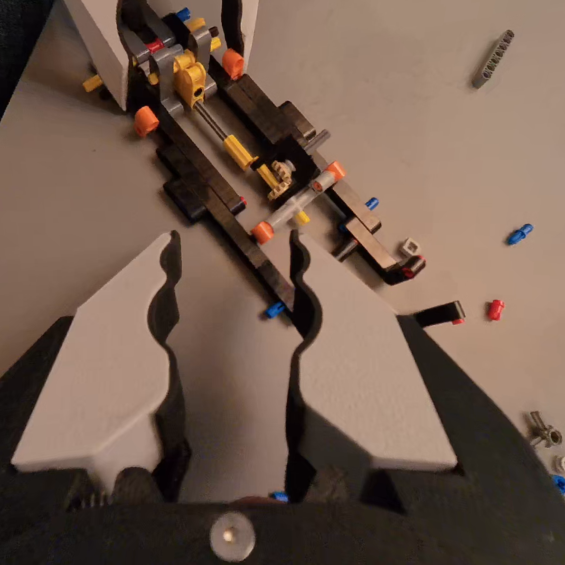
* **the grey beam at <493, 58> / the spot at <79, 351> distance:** 0.300m
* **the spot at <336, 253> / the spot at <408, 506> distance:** 0.136m
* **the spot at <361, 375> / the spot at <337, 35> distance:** 0.231m
